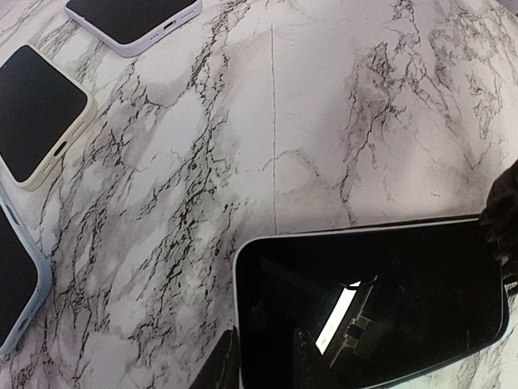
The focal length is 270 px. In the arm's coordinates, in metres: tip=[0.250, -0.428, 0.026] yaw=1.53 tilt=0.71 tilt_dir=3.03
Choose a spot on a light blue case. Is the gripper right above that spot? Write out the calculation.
Light blue case: at (44, 284)
Where the gripper would land: (264, 335)
Offset right in the picture ≈ -0.115 m
Offset up in the picture ≈ 0.014 m
Picture right, in the arm's axes = (cos(yaw), sin(yaw)) = (cos(1.53), sin(1.53)) = (0.041, 0.999)
Picture up, in the arm's axes = (-sin(yaw), cos(yaw)) = (-0.999, 0.041)
Move = offset right * picture right + offset up * picture up = -0.115 * (0.041, 0.999) + 0.014 * (-0.999, 0.041) = (-0.019, -0.114) m
New position = tip + move = (0.250, -0.428) + (-0.019, -0.114) = (0.231, -0.542) m
Length of the move = sqrt((-0.019)^2 + (-0.114)^2) = 0.116 m
Lined up (within 0.02 m)? 0.116 >= 0.02, so no
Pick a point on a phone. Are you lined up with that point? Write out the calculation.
Phone: at (130, 26)
Where the gripper would land: (264, 335)
Offset right in the picture ≈ -0.093 m
Offset up in the picture ≈ 0.189 m
Picture right, in the arm's axes = (cos(yaw), sin(yaw)) = (cos(1.53), sin(1.53)) = (0.041, 0.999)
Picture up, in the arm's axes = (-sin(yaw), cos(yaw)) = (-0.999, 0.041)
Move = offset right * picture right + offset up * picture up = -0.093 * (0.041, 0.999) + 0.189 * (-0.999, 0.041) = (-0.193, -0.085) m
New position = tip + move = (0.250, -0.428) + (-0.193, -0.085) = (0.057, -0.513) m
Length of the move = sqrt((-0.193)^2 + (-0.085)^2) = 0.211 m
Lined up (within 0.02 m)? 0.211 >= 0.02, so no
